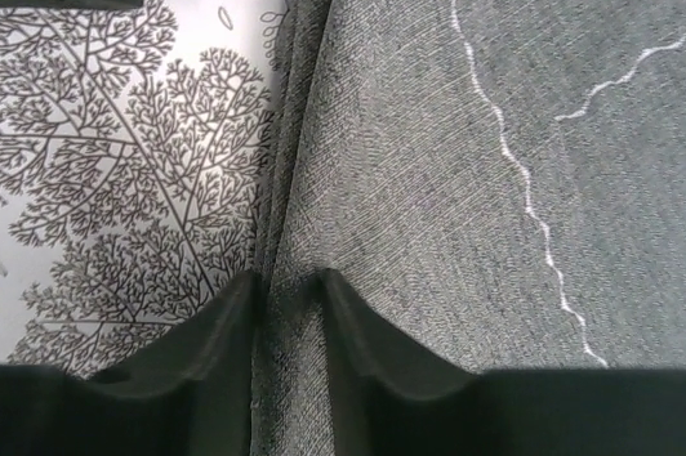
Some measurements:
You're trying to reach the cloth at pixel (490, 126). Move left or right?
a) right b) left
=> a
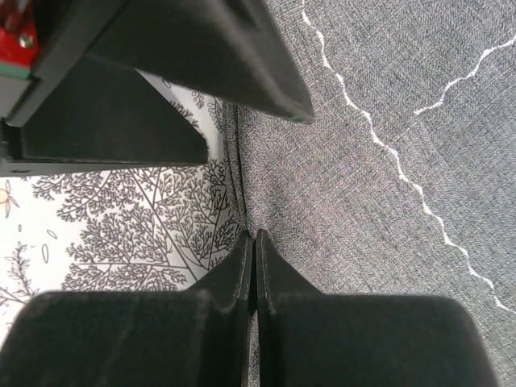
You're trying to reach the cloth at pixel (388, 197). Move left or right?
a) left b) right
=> b
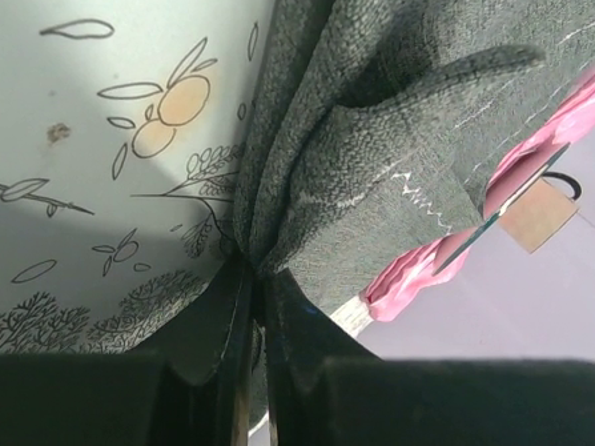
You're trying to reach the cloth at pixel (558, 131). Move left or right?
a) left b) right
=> b
